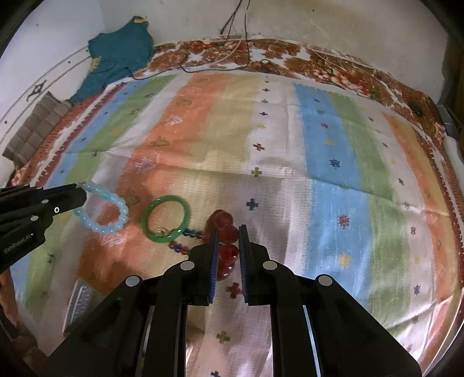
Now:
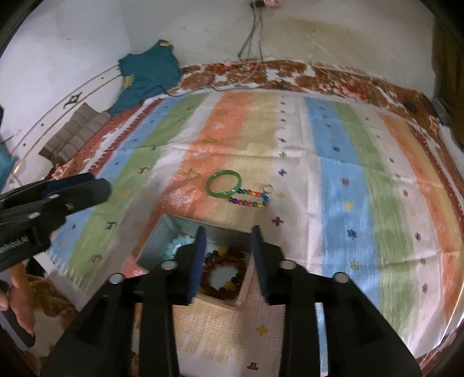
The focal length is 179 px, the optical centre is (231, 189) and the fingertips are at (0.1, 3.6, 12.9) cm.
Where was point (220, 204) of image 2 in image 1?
[159, 251]
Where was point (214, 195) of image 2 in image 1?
[152, 235]
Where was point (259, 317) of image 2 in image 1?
out of view
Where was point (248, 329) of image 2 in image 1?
out of view
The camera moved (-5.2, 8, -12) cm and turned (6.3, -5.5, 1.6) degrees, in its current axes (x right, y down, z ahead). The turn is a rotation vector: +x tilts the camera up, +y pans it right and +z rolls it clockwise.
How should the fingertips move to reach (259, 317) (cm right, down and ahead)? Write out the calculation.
Same point in image 1: out of view, so can't triangulate
Depth by eye ≈ 18.9 cm
Right of the camera ≈ 3.7 cm
Down from the camera ≈ 16.8 cm
From the fingertips = (right, down, depth) - fingertips = (3.7, 16.8, 18.9) - (0.1, 3.6, 12.9) = (3.6, 13.2, 6.0) cm
Between the fingers? no
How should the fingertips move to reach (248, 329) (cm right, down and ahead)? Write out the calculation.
Same point in image 1: out of view, so can't triangulate
Depth by eye ≈ 17.8 cm
Right of the camera ≈ 2.2 cm
Down from the camera ≈ 18.1 cm
From the fingertips = (right, down, depth) - fingertips = (2.2, 18.1, 17.8) - (0.1, 3.6, 12.9) = (2.1, 14.5, 4.9) cm
Between the fingers? no
